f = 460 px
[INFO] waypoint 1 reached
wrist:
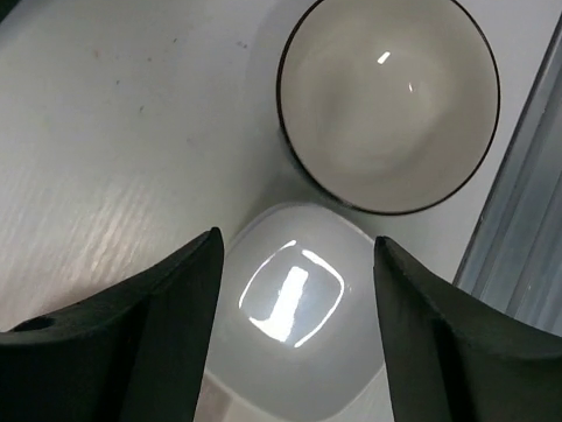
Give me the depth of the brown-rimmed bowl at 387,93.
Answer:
10.7 inches
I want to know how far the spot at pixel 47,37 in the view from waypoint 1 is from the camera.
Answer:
9.7 inches
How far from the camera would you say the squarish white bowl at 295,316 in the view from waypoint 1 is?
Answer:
10.6 inches
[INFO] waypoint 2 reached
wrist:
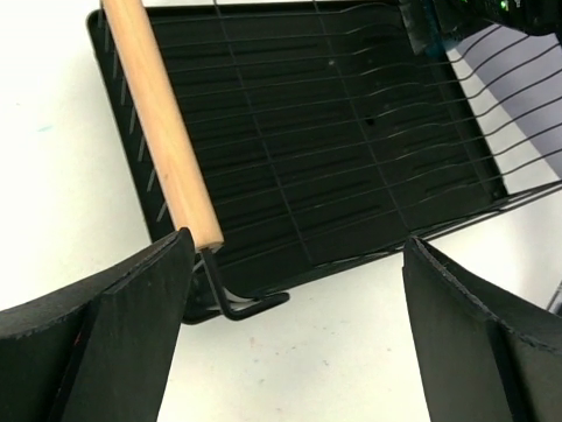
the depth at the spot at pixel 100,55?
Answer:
16.3 inches
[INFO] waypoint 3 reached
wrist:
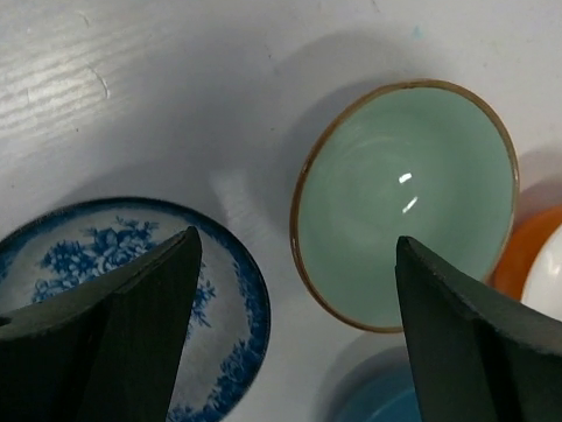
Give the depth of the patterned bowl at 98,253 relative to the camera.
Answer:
8.1 inches
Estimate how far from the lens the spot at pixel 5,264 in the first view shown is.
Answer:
10.0 inches
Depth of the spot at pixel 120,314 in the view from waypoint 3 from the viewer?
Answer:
3.7 inches
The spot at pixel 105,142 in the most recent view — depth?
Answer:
8.6 inches
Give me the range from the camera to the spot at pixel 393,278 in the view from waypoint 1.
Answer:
4.3 inches
